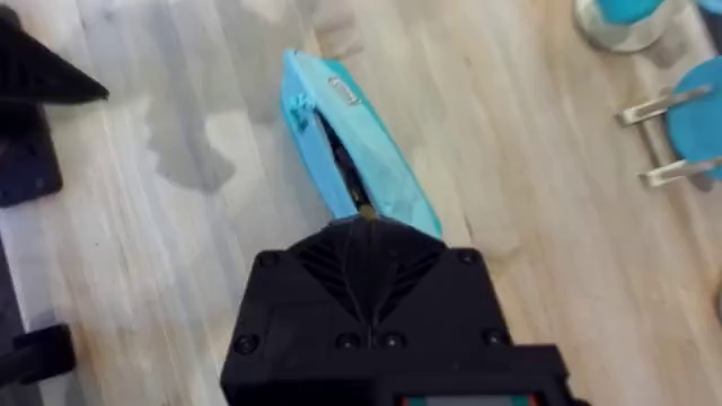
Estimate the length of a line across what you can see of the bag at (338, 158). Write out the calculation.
Physical size ~ 8.3 cm
Edges: (310, 175), (387, 131)
Size in the image = sqrt((387 - 310)**2 + (175 - 131)**2) = 89 px
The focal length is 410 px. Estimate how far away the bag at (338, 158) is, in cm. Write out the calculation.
Distance from the camera = focal length * physical size / size in the image = 410 * 8.3 / 89 = 38.2 cm
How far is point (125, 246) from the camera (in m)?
0.41
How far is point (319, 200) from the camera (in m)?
0.42
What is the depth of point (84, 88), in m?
0.20
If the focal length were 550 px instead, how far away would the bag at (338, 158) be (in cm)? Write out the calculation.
Distance from the camera = focal length * physical size / size in the image = 550 * 8.3 / 89 = 51.3 cm
